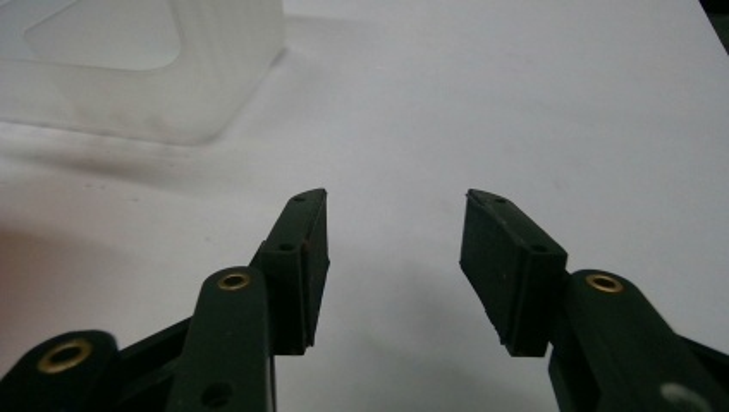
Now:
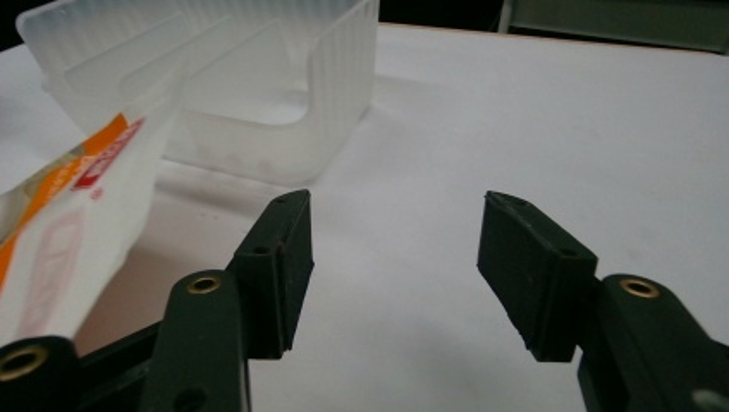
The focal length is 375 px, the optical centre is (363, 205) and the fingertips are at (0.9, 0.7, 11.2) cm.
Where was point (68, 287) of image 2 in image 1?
out of view
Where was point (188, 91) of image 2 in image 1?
[44, 39]
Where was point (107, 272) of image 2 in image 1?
out of view
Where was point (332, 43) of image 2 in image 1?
out of view
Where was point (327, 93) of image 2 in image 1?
[213, 37]
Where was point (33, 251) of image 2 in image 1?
out of view
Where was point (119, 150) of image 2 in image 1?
out of view
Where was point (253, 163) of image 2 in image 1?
[142, 122]
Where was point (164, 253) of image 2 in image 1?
[44, 233]
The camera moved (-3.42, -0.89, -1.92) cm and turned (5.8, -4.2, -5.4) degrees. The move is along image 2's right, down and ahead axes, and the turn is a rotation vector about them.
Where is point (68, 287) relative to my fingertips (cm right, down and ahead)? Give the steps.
In image 1: out of view, so can't triangulate
Depth ≈ 11.9 cm
Right of the camera = (x - centre x) · depth / focal length = (68 - 363) · 11.9 / 375 = -9.4 cm
Down from the camera = (y - centre y) · depth / focal length = (287 - 205) · 11.9 / 375 = 2.6 cm
Offset = (right, down, depth) - fingertips = (-9.4, 2.6, 11.9) - (0.9, 0.7, 11.2) = (-10.3, 1.9, 0.7) cm
Is that point where the fingertips would close? no
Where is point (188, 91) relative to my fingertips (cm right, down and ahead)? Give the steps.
In image 1: (44, 39)
Lens distortion: small
Without the rotation = (44, 39) rotated by (-5.8, 4.2, 5.4) degrees = (113, 65)
Parallax in x = 113 - 188 = -75 px
Pixels from centre = 113 - 363 = -250 px
Depth = (focal length · move right - pixels from centre · move ahead) / parallax = (375 · (-3.42) - (-250) · (-1.92)) / (-75) = (-1282.5 - 480) / (-75) = -1762.5 / (-75) = 23.5 cm
Right of the camera = (x - centre x) · depth / focal length = (188 - 363) · 23.5 / 375 = -11.0 cm
Down from the camera = (y - centre y) · depth / focal length = (91 - 205) · 23.5 / 375 = -7.1 cm
Offset = (right, down, depth) - fingertips = (-11.0, -7.1, 23.5) - (0.9, 0.7, 11.2) = (-11.9, -7.8, 12.3) cm
Is that point where the fingertips would close? no
